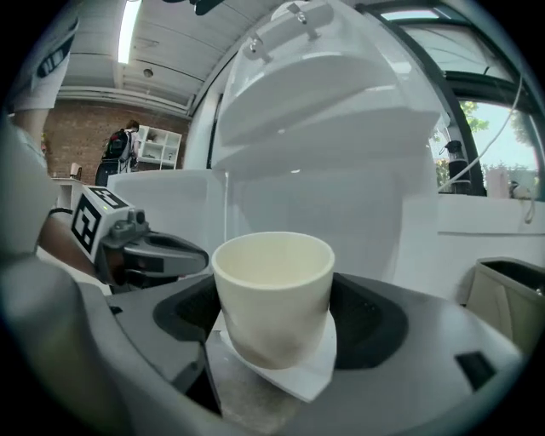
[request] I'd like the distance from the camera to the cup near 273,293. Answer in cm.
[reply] 4.8 centimetres
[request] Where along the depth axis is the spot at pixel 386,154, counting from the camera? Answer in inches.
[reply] 3.9 inches
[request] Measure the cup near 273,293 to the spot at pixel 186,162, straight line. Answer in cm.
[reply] 311.5 centimetres
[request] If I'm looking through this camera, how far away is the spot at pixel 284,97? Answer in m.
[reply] 0.102 metres
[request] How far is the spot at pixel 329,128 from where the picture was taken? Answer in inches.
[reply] 4.0 inches
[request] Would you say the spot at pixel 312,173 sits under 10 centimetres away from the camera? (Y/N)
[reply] N
